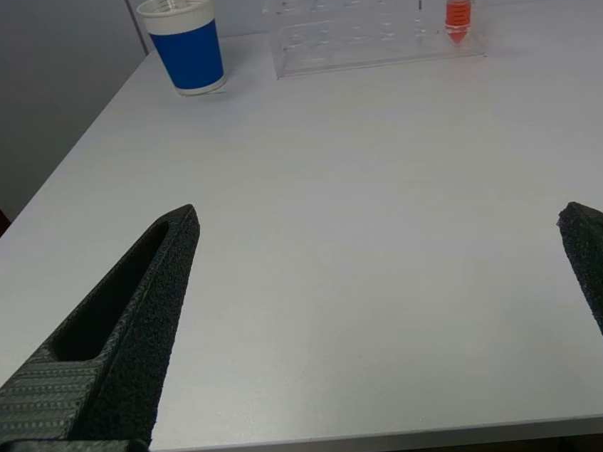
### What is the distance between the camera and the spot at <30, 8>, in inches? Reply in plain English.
In this image, the depth of the spot at <30, 8> is roughly 28.6 in.

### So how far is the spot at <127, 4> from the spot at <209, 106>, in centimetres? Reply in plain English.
Between the spot at <127, 4> and the spot at <209, 106>, the distance is 32.1 cm.

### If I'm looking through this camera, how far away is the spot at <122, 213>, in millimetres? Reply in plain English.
Seen from the camera, the spot at <122, 213> lies at a depth of 378 mm.

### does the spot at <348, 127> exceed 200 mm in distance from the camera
Yes.

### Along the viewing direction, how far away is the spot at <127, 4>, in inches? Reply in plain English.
From the viewpoint of this photo, the spot at <127, 4> is 27.8 in away.

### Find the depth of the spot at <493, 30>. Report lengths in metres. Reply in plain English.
The camera is separated from the spot at <493, 30> by 0.550 m.

